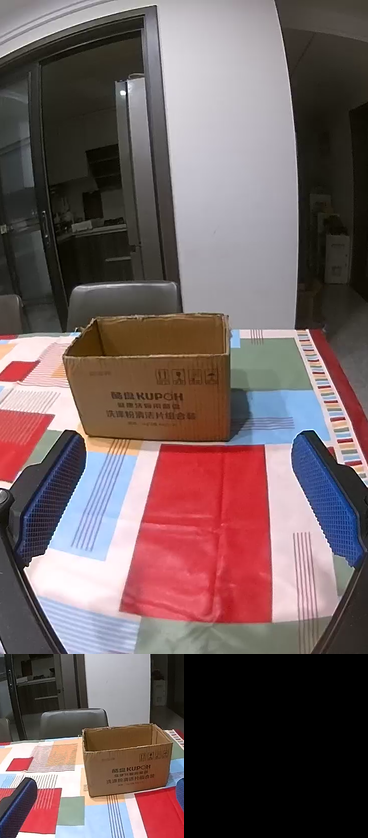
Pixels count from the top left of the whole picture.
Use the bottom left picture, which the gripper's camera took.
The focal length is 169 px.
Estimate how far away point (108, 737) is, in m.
0.542
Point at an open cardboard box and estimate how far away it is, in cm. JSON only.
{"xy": [127, 764], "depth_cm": 41.8}
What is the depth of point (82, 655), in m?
1.353
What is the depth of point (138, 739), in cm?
55.6
